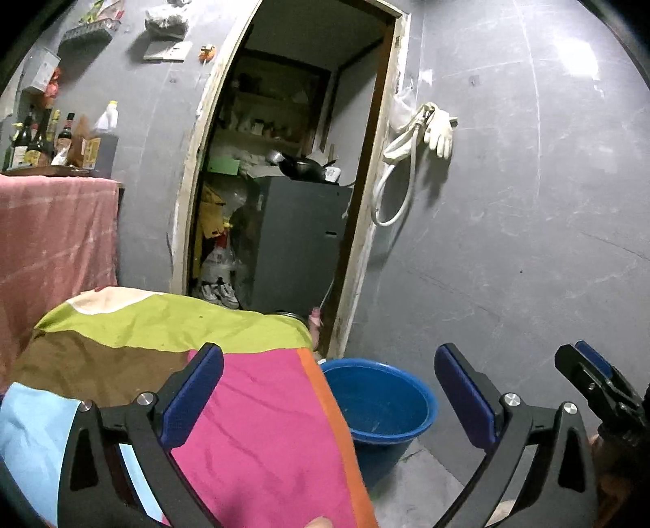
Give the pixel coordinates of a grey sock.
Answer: Not in view.
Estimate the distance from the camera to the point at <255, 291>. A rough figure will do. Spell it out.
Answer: One hundred twenty-seven centimetres.
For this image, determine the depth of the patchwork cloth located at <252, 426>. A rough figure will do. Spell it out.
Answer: Twenty-two centimetres.
